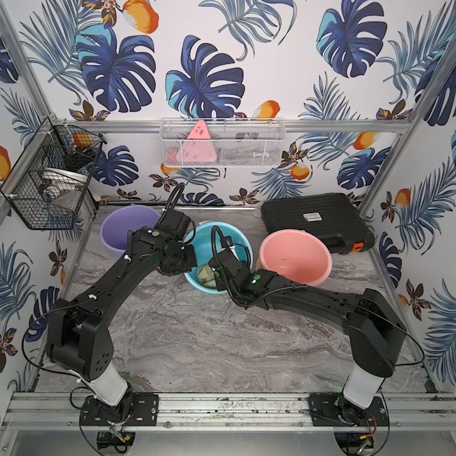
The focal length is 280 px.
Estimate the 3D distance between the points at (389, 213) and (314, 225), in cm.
28.4
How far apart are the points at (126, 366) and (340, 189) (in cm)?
105.6
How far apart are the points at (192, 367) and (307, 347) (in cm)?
35.8
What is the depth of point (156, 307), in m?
0.95
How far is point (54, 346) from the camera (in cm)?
47.1
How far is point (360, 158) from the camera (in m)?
1.08
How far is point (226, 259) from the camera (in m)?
0.66
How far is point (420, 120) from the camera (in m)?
0.92
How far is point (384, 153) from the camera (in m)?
1.06
